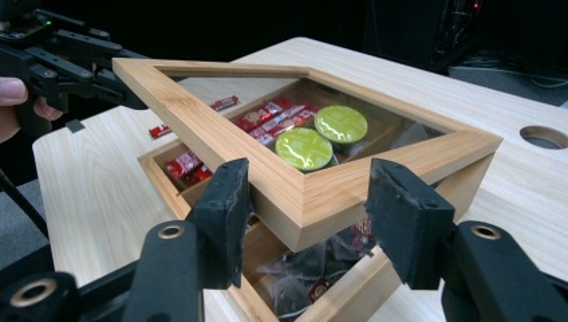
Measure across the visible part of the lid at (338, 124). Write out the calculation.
True size ≈ 4.9 cm
Edge pixels: (315, 124), (366, 124)
Size in the image = 366 - 315 = 51 px
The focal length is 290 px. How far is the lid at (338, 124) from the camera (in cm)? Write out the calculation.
Distance from the camera = focal length · true size / size in the image = 290 · 4.9 / 51 = 27.9 cm
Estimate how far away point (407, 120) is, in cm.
27.6
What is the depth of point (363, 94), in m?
0.319
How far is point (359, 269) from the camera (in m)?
0.174
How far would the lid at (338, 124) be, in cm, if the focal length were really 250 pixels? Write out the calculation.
Distance from the camera = focal length · true size / size in the image = 250 · 4.9 / 51 = 24.0 cm
